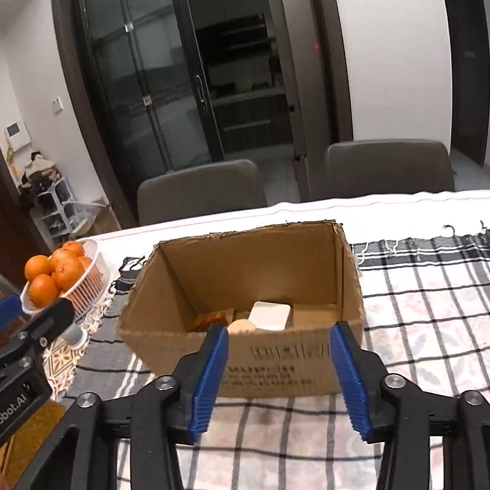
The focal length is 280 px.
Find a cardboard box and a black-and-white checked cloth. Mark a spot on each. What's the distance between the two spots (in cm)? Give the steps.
Cardboard box: at (302, 266), depth ≈ 35.5 cm
Black-and-white checked cloth: at (459, 314), depth ≈ 34.2 cm
Difference in the image plane ≈ 25.0 cm
Depth difference = 35.5 − 34.2 = 1.3 cm
Distance = √(difference in the image plane² + depth difference²) = √(25.0² + 1.3²) = 25.0 cm
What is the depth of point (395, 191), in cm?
66.5
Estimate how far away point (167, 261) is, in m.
0.353
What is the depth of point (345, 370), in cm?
9.8
